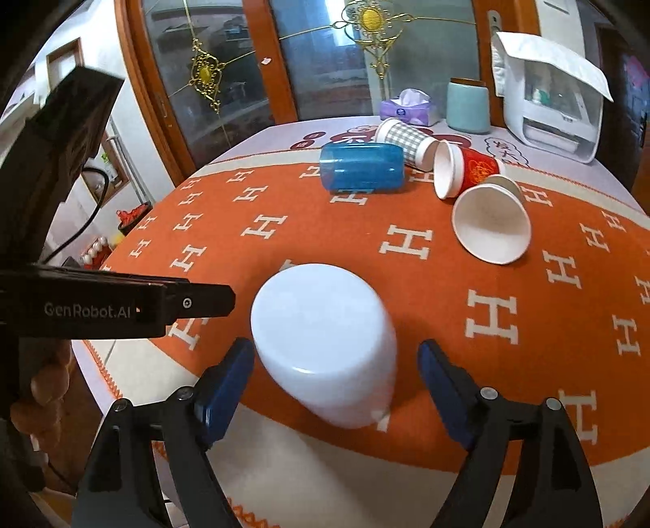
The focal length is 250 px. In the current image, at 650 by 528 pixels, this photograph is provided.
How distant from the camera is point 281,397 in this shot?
160mm

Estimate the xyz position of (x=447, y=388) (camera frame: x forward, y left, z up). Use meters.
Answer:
(0.083, -0.043, -0.042)

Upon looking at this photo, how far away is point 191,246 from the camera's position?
1.028 ft

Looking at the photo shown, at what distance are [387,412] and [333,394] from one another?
0.270 feet

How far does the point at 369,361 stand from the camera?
0.257ft

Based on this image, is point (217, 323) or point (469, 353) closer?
point (469, 353)

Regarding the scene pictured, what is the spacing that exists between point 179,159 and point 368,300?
4.652ft

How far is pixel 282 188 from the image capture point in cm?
36.8

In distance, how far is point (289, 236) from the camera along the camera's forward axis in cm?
27.9

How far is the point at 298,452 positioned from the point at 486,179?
298 mm

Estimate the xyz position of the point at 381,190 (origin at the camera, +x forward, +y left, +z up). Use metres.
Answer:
(0.314, -0.062, 0.118)

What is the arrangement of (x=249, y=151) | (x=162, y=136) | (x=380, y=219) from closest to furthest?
(x=380, y=219), (x=249, y=151), (x=162, y=136)

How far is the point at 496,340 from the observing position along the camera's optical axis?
0.512 feet

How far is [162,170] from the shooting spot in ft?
3.626

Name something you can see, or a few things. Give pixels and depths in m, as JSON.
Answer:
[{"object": "cup", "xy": [325, 341], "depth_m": 0.083}]

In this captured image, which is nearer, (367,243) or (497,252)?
(497,252)

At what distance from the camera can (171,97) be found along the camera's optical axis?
777 millimetres

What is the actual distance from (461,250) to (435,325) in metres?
0.091
